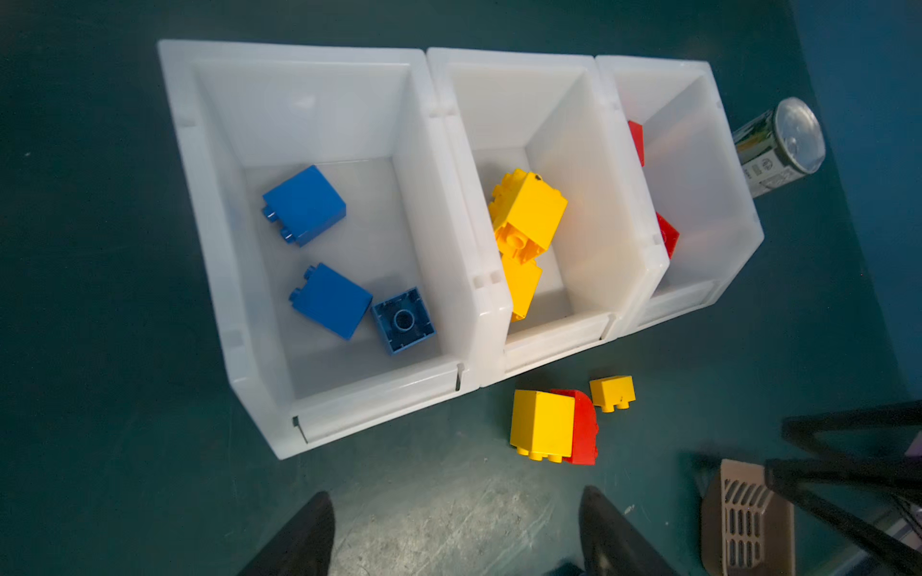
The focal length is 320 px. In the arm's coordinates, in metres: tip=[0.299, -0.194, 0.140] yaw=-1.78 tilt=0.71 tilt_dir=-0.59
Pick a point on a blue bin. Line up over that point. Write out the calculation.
Blue bin: pixel (209, 199)
Where the gripper would land: (392, 427)
Gap right in the picture ≈ -0.089 m
Gap up in the picture ≈ 0.099 m
Picture right, in the arm's axes = (cos(yaw), sin(yaw)) = (cos(-1.78), sin(-1.78)) = (-0.208, -0.978)
Picture up, in the arm's axes = (-sin(yaw), cos(yaw)) = (0.978, -0.208)
Move = gap right × picture right + gap up × picture up = -0.089 × (-0.208, -0.978) + 0.099 × (0.978, -0.208) = (0.115, 0.066) m
Goal = tip + move = (0.299, -0.194) + (0.115, 0.066) = (0.414, -0.128) m
Length of the move = √(0.115² + 0.066²) = 0.133 m
Lined up already (within 0.02 m)? 0.133 ≥ 0.02, so no
